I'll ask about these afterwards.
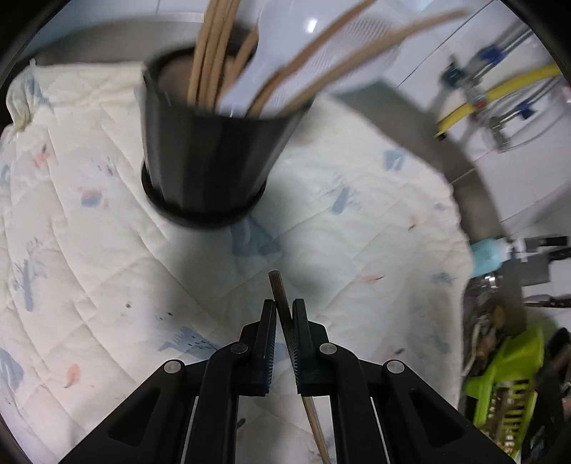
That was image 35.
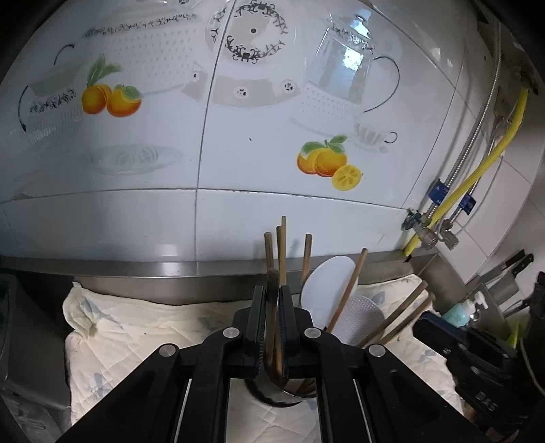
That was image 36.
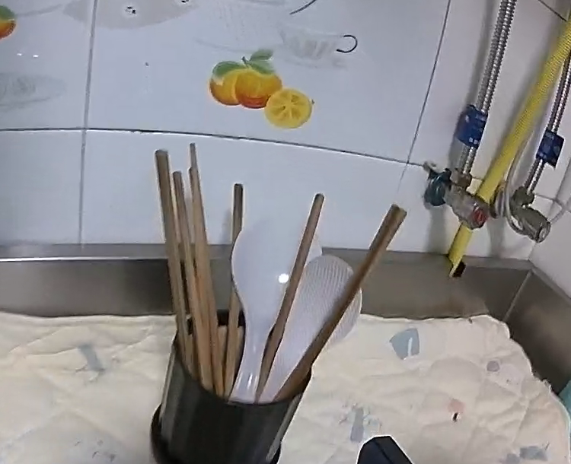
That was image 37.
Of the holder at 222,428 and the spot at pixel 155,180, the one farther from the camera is the spot at pixel 155,180.
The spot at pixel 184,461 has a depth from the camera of 32 cm.
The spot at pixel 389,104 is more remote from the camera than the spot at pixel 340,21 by 6 cm.
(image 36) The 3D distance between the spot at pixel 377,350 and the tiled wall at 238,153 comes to 19 cm.
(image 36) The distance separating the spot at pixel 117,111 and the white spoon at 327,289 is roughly 28 cm.
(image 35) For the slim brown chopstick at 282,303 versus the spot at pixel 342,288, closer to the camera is the slim brown chopstick at 282,303.
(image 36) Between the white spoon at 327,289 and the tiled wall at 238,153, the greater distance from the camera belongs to the white spoon.
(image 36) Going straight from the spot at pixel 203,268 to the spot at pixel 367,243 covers 29 cm.
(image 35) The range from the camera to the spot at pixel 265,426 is 12 cm.
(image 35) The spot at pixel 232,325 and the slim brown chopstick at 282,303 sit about 5 cm from each other.
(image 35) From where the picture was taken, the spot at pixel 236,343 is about 8 cm away.
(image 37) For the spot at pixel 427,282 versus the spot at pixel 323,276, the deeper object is the spot at pixel 427,282.
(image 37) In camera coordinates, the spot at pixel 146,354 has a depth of 43 cm.
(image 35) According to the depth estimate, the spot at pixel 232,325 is 14 cm from the camera.
